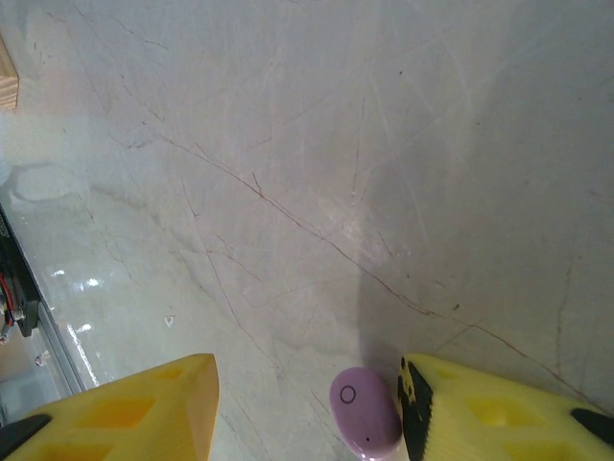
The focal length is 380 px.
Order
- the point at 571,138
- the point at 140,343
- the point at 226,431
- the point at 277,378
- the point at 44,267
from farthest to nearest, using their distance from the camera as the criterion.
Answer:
1. the point at 44,267
2. the point at 140,343
3. the point at 226,431
4. the point at 277,378
5. the point at 571,138

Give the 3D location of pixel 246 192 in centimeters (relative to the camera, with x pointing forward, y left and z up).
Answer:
(12.3, 1.8, 1.3)

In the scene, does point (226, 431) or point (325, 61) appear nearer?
point (325, 61)

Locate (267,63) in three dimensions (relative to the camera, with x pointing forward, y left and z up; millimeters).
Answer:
(107, 10, 48)

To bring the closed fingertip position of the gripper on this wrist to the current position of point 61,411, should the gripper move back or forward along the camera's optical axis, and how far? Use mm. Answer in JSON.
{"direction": "back", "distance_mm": 29}

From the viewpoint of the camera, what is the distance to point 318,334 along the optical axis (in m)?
0.11

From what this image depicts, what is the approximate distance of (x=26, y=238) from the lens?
33.5 centimetres

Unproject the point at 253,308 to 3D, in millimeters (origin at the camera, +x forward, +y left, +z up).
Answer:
(131, 17, -27)

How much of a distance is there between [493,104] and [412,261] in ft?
0.12

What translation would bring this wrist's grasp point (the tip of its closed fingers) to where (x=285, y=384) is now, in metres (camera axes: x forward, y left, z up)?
(0.034, 0.007, -0.016)

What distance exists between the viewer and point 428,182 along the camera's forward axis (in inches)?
3.22

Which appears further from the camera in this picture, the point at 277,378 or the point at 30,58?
the point at 30,58

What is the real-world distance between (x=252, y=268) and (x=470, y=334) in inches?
2.80

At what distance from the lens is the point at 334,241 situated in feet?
0.33

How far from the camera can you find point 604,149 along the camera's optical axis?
61mm

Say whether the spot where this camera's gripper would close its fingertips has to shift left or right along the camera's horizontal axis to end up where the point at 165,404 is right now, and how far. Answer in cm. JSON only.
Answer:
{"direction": "left", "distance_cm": 2.6}

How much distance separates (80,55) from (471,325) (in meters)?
0.22

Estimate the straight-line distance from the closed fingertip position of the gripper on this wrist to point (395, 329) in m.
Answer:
0.02

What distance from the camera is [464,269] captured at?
0.08m

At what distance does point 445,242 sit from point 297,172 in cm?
4.5

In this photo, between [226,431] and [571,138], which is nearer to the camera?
[571,138]

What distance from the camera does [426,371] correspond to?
7.9 cm

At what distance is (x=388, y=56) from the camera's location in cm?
8.3

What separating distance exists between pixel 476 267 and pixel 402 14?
0.06 m

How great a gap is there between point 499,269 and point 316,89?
2.40 inches

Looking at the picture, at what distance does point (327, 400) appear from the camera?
0.375 feet

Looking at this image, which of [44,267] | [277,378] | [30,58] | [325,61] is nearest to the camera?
[325,61]
